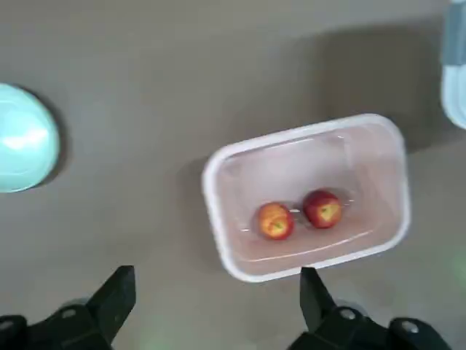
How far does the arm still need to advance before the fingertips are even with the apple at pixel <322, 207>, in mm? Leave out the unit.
378
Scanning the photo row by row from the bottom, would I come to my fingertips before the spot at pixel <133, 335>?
no
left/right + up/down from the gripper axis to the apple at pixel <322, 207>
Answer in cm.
17.0 to the right and 5.1 down
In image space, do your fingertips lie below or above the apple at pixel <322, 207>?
below
